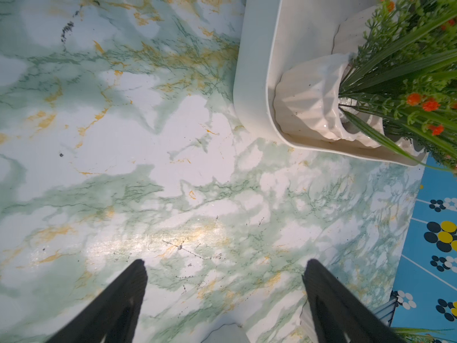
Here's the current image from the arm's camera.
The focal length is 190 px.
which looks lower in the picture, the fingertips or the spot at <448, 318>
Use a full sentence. In the picture, the spot at <448, 318> appears lower than the fingertips.
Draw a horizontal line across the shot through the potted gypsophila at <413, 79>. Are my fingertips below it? Yes.
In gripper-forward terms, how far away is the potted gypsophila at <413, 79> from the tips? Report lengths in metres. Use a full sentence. In the gripper's forward direction, the gap from the tips to the potted gypsophila at <413, 79> measures 0.108 metres.
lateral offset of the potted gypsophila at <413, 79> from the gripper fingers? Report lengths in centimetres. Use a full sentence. I need to move sideways to line up with the potted gypsophila at <413, 79>, and the move is 16.0 centimetres to the right.
